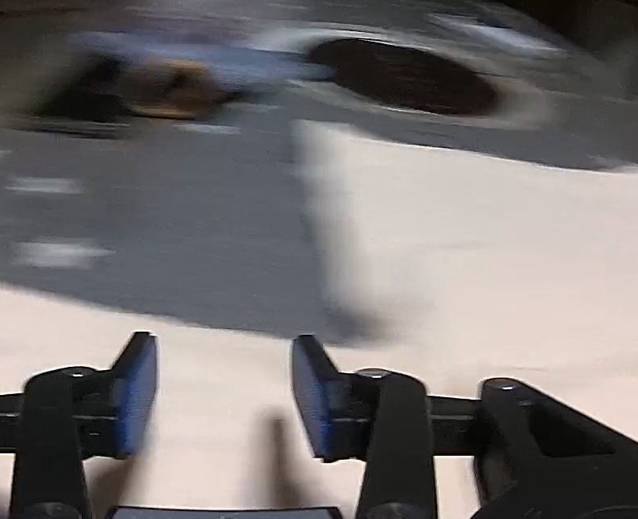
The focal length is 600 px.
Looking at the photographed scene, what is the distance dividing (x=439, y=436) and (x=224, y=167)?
266 millimetres

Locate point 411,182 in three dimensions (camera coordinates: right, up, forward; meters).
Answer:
(0.056, 0.045, 0.348)

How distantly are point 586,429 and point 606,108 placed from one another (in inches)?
24.91

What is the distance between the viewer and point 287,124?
0.41 meters

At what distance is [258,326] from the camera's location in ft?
0.77

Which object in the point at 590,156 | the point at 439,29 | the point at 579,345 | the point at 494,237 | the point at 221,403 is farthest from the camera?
the point at 439,29

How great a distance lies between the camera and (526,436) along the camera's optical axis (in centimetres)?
8.1

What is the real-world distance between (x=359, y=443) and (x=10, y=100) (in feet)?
1.26

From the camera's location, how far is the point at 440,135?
0.44 metres

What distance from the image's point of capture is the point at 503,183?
1.216 ft

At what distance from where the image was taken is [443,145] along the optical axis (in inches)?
16.60

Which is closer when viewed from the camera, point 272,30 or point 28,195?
point 28,195

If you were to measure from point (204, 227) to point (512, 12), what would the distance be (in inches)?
39.35

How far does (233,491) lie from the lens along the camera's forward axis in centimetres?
17.2

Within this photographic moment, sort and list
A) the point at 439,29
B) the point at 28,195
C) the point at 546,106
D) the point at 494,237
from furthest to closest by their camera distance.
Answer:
the point at 439,29
the point at 546,106
the point at 494,237
the point at 28,195

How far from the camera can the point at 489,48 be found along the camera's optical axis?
740mm

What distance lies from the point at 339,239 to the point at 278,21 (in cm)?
47.7

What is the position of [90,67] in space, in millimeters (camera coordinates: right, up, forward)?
(-179, 152, 430)

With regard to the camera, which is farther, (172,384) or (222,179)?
(222,179)

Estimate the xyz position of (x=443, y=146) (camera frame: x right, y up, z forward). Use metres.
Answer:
(0.092, 0.080, 0.422)

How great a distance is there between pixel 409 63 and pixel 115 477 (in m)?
0.55

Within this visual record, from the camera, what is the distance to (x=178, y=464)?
0.573 feet
